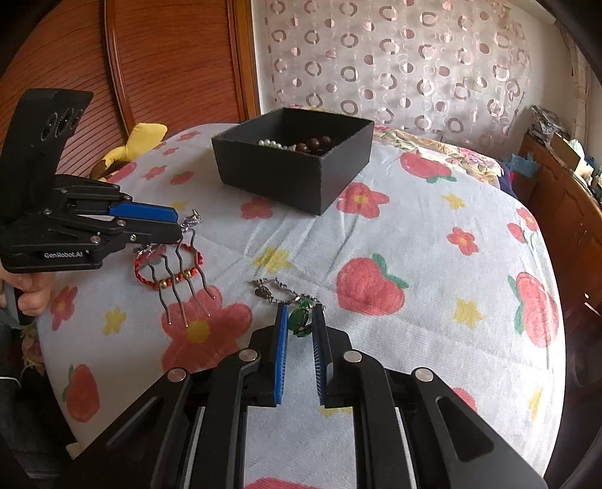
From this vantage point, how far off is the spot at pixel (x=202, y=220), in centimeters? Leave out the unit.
20.5

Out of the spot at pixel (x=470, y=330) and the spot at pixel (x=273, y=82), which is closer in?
spot at pixel (x=470, y=330)

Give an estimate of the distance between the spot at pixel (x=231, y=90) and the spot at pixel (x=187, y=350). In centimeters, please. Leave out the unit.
134.6

